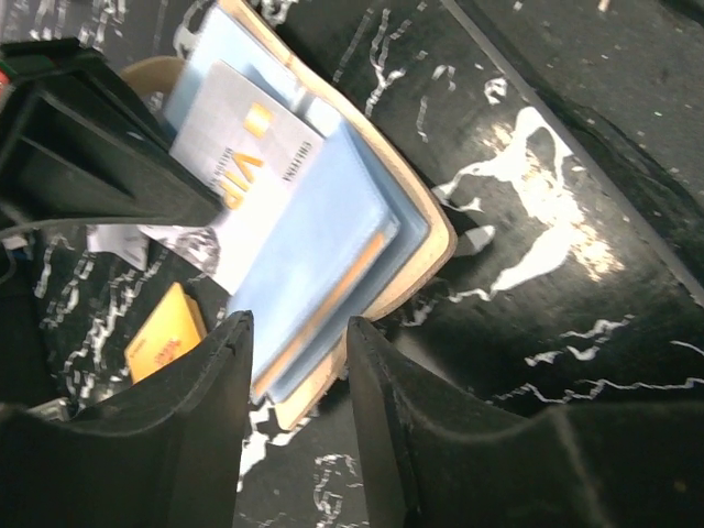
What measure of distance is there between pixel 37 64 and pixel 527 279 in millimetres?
183

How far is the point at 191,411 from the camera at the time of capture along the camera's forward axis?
0.073 m

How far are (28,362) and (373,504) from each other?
426mm

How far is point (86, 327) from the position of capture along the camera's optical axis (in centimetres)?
34.8

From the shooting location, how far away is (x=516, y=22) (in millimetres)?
143

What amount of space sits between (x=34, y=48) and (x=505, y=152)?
17.4 centimetres

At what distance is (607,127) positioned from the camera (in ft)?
0.426

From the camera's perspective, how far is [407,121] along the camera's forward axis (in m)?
0.155

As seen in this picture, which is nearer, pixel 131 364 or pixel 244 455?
pixel 244 455

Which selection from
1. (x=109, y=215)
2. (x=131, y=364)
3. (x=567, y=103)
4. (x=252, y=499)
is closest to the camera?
(x=567, y=103)

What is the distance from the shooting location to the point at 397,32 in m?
0.155

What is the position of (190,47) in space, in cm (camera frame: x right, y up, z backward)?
(-8.2, 11.0, -23.5)

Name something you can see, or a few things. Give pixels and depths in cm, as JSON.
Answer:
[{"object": "thin silver-grey card", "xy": [249, 166], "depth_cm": 18.8}]

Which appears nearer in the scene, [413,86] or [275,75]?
[413,86]

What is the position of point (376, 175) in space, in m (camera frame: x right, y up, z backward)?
(0.007, 0.027, -0.148)

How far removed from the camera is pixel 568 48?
13.5cm

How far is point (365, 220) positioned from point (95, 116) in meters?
0.114

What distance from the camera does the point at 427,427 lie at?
65 millimetres
